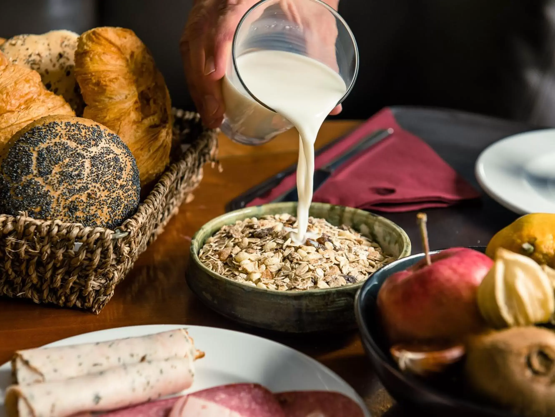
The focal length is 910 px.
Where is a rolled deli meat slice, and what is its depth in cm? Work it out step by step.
Location: (98, 357)
Endpoints: (13, 370), (191, 342)
Apparent size = √((191 − 13)² + (370 − 342)²) = 180 px
True size ≈ 10.3 cm
Depth = focal length × true size / apparent size = 910 × 10.3 / 180 = 52.1 cm
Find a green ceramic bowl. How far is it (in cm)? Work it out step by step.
Location: (289, 302)
Endpoints: (198, 296), (409, 249)
Apparent size = √((409 − 198)² + (296 − 249)²) = 216 px
True size ≈ 13.8 cm
Depth = focal length × true size / apparent size = 910 × 13.8 / 216 = 58.1 cm
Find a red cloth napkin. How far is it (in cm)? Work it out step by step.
Location: (384, 174)
Endpoints: (247, 204), (462, 178)
Apparent size = √((462 − 247)² + (204 − 178)²) = 217 px
True size ≈ 19.9 cm
Depth = focal length × true size / apparent size = 910 × 19.9 / 217 = 83.5 cm
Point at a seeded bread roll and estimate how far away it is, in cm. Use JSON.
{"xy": [66, 173], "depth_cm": 61.5}
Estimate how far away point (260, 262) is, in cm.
62.2
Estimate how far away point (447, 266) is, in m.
0.503
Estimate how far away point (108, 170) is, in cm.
63.3
